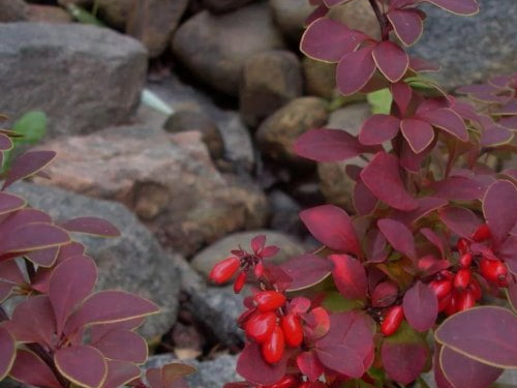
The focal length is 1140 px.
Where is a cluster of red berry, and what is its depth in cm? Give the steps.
Position in the image: (465, 278)
Edge pixels: (441, 312), (490, 233)
Apparent size = √((490 − 441)² + (312 − 233)²) = 93 px
Actual size ≈ 3.4 cm
Depth = focal length × actual size ÷ apparent size = 1140 × 3.4 ÷ 93 = 41.7 cm
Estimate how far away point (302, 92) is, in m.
1.092
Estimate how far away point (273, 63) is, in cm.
105.7
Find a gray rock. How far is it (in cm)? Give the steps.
Position in the image: (117, 252)
Edge pixels: (22, 182), (175, 306)
Apparent size = √((175 − 22)² + (306 − 182)²) = 197 px
Actual size ≈ 13.0 cm
Depth = focal length × actual size ÷ apparent size = 1140 × 13.0 ÷ 197 = 75.2 cm
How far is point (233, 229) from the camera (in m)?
0.925
